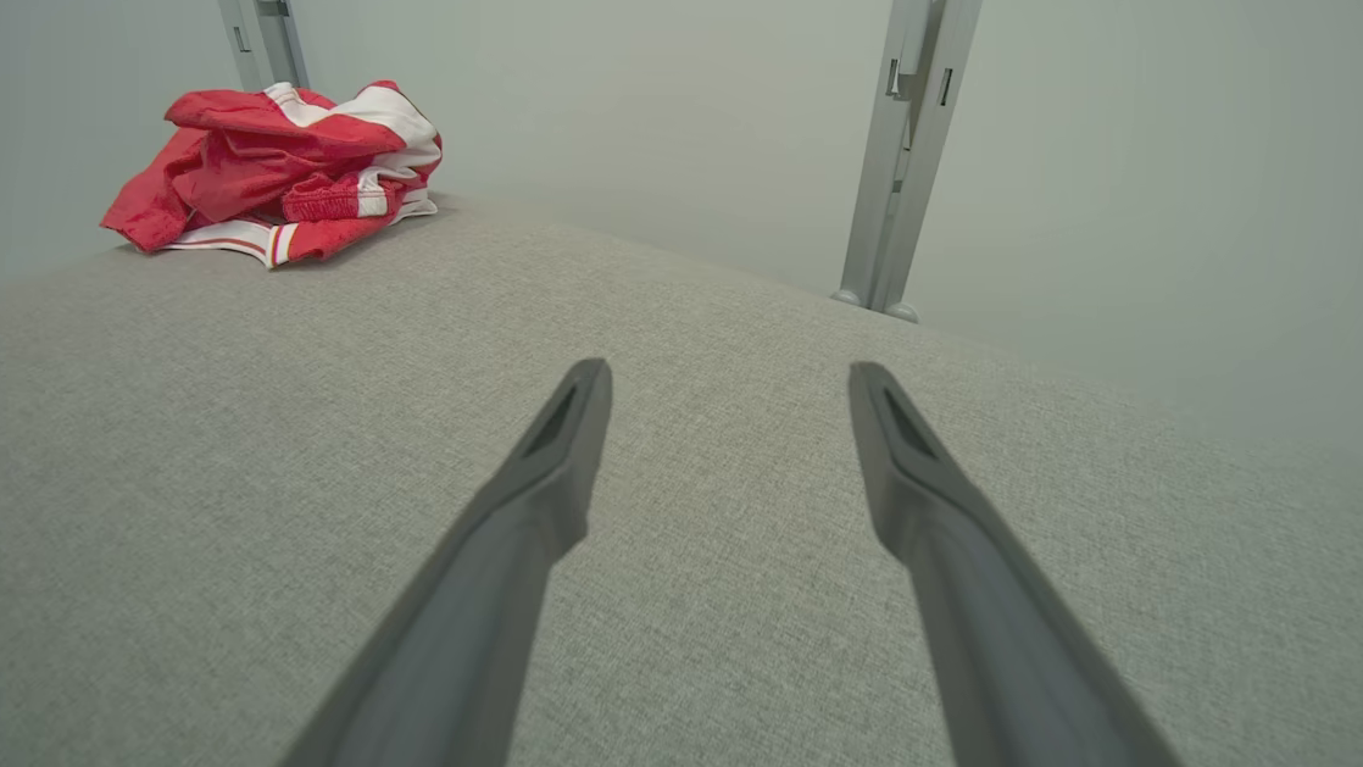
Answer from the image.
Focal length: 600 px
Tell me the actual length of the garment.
232 millimetres.
